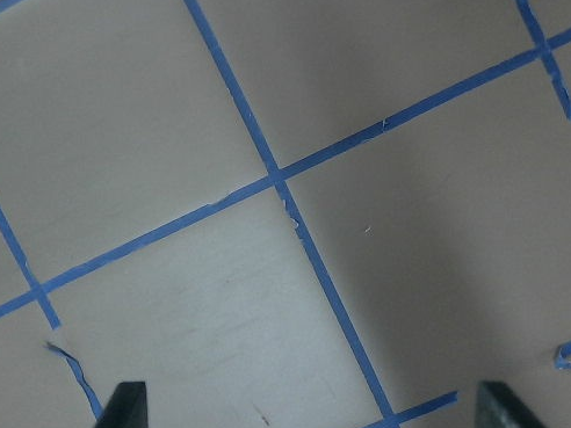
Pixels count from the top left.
1. Distance from camera to the surface at x=235, y=239: does it exceed 900 mm? True or false?
false
2. From the camera, how far is the surface at x=121, y=151, in millimeters? No need to be exact.
463
3. Taking depth into account, what's the distance between the surface at x=370, y=327 and the surface at x=60, y=291, in millimeters? No need to be exact.
278
4. How much distance separates the camera from the surface at x=60, y=291, in millimeters? No need to be exact.
480
5. Say the depth of the surface at x=370, y=327. Give it in millimeters. No need to be exact.
473
